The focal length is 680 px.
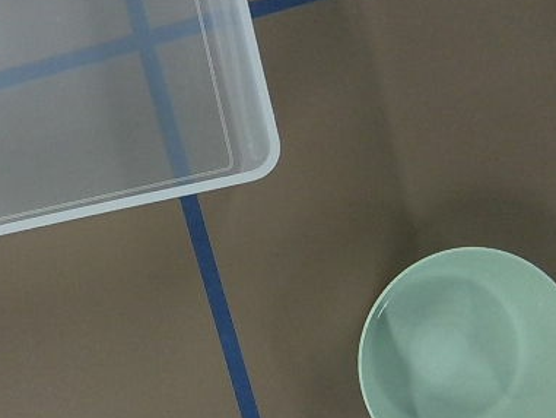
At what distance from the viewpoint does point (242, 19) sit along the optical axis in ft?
0.98

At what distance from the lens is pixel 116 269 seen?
0.39 m

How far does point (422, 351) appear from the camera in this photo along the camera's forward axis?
403 millimetres

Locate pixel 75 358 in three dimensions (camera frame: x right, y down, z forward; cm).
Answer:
(-11.6, 8.6, 38.1)

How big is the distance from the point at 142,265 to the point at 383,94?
17.3 cm

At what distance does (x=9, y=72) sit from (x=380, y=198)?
0.748 ft

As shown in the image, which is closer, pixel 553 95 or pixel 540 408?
pixel 540 408

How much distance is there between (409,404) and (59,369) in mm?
203

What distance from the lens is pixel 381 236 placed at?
1.323 feet

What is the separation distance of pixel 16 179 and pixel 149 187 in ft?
0.25

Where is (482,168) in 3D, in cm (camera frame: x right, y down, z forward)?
(11.9, -2.4, 41.1)

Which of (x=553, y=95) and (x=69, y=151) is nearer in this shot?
(x=69, y=151)

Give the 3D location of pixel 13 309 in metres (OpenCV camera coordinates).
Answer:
(-0.152, 0.058, 0.379)

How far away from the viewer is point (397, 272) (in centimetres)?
40.3

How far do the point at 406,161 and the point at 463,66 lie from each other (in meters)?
0.07

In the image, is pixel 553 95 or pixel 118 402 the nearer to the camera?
pixel 118 402

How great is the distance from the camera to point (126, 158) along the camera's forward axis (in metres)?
0.39

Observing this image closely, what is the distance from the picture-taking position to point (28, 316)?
1.246 ft

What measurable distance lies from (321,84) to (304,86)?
0.034 feet

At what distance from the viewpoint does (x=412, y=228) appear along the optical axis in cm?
40.5

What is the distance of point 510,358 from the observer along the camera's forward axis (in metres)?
0.41
